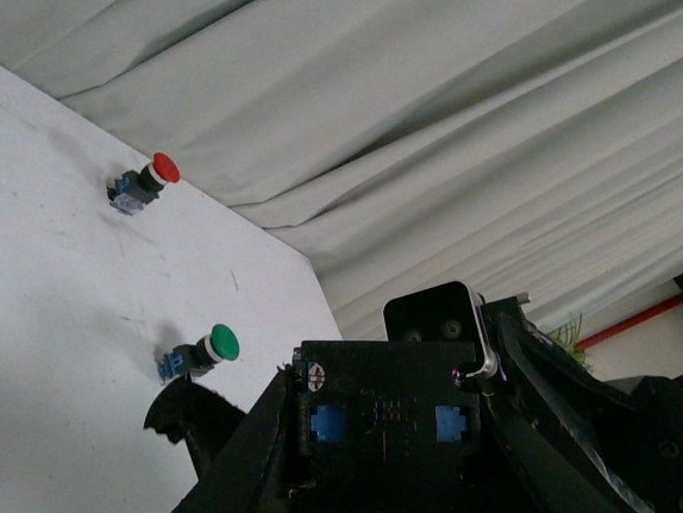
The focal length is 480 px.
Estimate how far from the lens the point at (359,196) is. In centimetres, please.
It's roughly 89.9 centimetres from the lens.
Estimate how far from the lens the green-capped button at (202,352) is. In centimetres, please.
It's roughly 44.0 centimetres from the lens.
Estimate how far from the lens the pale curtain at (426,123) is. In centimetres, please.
It's roughly 77.2 centimetres from the lens.
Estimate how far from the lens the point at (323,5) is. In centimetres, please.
It's roughly 51.5 centimetres from the lens.
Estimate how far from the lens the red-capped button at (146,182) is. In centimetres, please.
It's roughly 51.2 centimetres from the lens.
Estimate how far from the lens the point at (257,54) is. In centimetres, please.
It's roughly 53.9 centimetres from the lens.
